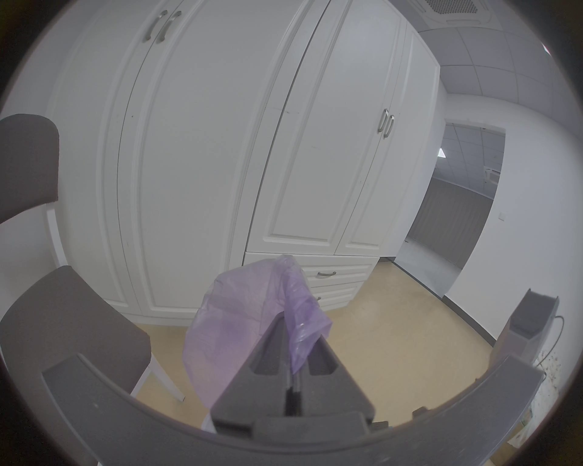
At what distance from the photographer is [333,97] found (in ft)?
1.238

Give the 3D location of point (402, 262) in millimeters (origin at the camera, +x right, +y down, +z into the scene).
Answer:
(1876, 497, 2313)

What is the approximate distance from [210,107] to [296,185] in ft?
1.047

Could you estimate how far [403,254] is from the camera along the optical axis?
280.6cm

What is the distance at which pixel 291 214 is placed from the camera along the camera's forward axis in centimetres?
51.8

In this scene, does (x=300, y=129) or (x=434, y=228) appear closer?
(x=300, y=129)

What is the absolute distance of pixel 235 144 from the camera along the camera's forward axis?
1.170 feet

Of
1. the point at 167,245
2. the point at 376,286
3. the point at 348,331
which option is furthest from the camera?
the point at 376,286

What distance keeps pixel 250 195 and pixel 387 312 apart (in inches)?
52.54

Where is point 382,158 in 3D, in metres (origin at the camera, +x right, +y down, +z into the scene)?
(0.372, -0.311, 0.555)

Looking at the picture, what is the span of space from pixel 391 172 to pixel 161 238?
0.908 m

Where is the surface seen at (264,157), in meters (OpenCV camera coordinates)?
(-0.075, -0.207, 0.401)

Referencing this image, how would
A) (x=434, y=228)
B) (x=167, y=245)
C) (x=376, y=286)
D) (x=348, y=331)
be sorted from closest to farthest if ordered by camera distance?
(x=167, y=245), (x=348, y=331), (x=376, y=286), (x=434, y=228)

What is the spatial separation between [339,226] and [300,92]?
0.492 meters

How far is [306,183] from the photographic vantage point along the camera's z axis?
1.597 feet

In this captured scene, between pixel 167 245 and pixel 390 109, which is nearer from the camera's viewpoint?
pixel 167 245

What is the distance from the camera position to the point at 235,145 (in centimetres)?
35.9

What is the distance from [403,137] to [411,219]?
1844 millimetres

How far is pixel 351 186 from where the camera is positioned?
56.2 cm

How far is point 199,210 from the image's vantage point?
39.5 centimetres

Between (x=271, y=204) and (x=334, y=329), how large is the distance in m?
0.812

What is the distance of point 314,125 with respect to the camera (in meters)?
0.405

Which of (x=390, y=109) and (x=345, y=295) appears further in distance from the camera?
(x=345, y=295)
